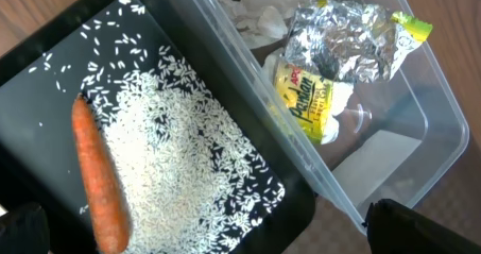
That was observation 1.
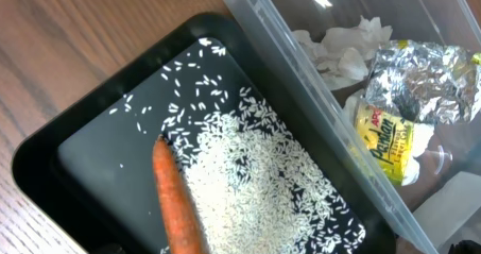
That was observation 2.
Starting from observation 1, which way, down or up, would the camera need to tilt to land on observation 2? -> Up.
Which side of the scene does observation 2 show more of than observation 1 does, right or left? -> Left.
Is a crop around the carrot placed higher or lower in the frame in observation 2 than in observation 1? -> Lower.
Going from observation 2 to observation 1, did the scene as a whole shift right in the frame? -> No.
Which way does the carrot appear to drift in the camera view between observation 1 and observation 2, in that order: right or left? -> Right.
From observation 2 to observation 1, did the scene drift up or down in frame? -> Up.
